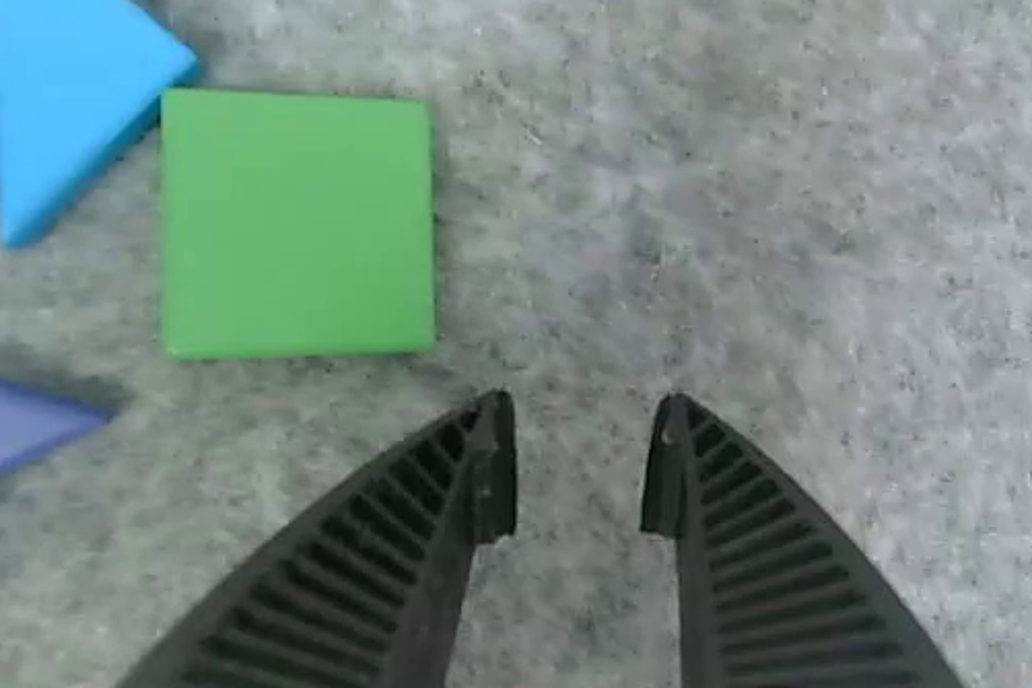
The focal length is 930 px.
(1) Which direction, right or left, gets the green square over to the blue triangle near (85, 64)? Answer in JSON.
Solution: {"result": "left"}
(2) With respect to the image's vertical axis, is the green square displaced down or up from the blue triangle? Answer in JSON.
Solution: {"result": "down"}
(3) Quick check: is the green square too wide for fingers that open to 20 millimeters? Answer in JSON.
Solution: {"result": true}
